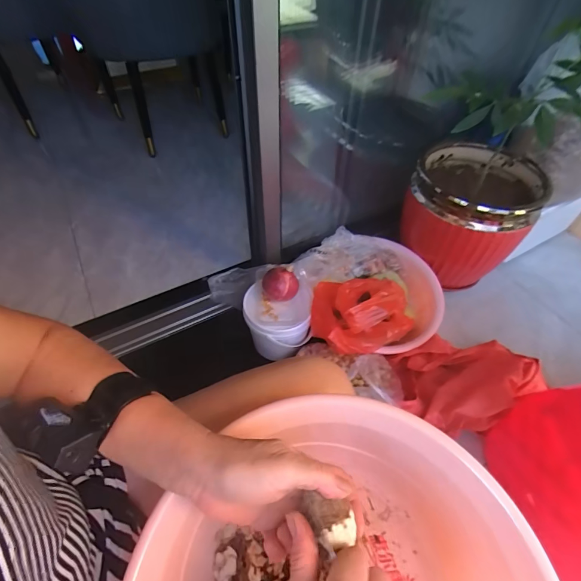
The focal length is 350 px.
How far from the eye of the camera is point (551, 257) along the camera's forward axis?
1.149 metres

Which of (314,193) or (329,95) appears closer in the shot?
(314,193)

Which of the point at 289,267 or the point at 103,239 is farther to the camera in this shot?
the point at 103,239

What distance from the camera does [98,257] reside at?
1139mm

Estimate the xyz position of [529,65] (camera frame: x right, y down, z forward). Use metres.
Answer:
(0.630, -0.594, 0.912)

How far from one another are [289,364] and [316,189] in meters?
0.837

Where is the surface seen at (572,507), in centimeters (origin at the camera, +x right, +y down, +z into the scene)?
(39.8, 30.6, 48.8)

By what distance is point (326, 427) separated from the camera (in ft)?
1.134

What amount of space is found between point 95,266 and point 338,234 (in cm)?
77.0

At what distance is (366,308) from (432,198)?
42.1 cm

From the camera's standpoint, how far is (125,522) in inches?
13.83

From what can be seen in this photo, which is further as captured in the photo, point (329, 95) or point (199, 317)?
point (329, 95)

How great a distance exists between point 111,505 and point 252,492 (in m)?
0.206

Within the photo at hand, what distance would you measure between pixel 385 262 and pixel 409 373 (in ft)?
0.982

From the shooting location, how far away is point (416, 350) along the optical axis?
0.778m

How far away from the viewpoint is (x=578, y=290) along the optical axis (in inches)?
42.27

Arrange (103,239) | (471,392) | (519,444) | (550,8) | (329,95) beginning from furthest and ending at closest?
(329,95), (103,239), (550,8), (471,392), (519,444)

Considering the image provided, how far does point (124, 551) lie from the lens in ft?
1.087

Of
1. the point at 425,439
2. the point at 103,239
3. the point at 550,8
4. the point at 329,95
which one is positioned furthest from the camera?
the point at 329,95

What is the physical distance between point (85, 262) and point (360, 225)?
3.085 ft

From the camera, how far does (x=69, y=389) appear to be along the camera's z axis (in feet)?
0.994

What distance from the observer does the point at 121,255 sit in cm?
113.9

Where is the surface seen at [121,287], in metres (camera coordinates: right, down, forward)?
(-0.519, -0.010, 1.059)
